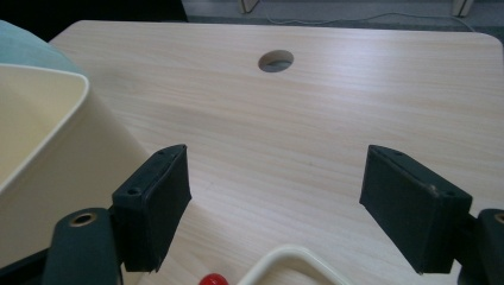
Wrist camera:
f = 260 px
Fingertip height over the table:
0.132 m
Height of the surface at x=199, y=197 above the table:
0.000 m
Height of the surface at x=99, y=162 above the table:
0.111 m
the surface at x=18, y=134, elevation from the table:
0.088 m
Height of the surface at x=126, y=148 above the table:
0.099 m
